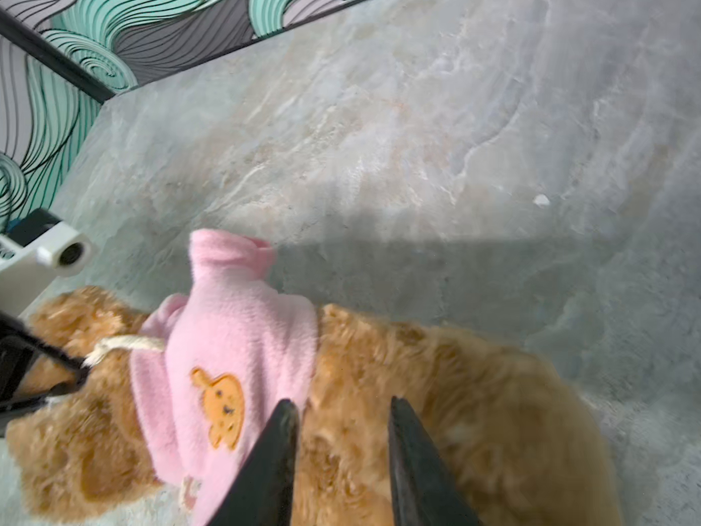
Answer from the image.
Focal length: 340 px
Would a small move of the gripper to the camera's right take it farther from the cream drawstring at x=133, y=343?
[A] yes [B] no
A
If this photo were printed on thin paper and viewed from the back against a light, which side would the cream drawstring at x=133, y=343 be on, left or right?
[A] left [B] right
B
